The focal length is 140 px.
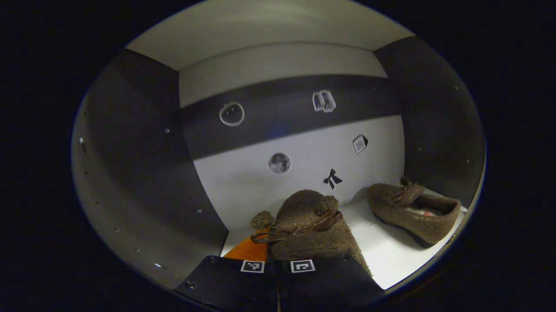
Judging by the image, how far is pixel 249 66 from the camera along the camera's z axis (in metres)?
0.204

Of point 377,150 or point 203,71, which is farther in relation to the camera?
point 377,150

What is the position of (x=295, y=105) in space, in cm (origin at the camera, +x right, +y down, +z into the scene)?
(3.1, -10.5, 22.5)

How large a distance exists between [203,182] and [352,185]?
0.314 metres

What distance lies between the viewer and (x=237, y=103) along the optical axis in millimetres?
220

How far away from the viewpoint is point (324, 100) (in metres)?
0.225

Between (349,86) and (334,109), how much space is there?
2.89 inches

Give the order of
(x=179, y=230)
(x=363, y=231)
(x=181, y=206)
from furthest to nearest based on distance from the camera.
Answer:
(x=363, y=231), (x=181, y=206), (x=179, y=230)

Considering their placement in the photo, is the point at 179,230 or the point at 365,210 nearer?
the point at 179,230

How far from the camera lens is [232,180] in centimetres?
25.0

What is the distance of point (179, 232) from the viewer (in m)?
0.128

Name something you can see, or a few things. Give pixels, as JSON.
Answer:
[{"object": "fuzzy brown shoe", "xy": [310, 225]}]

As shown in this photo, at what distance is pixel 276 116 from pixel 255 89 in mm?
70

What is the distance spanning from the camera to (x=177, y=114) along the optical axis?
0.666ft

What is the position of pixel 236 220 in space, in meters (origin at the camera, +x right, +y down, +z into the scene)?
(-0.090, 0.157, 0.269)

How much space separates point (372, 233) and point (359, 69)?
15.16 inches

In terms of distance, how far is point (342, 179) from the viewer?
10.43 inches

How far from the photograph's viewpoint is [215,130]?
0.228m
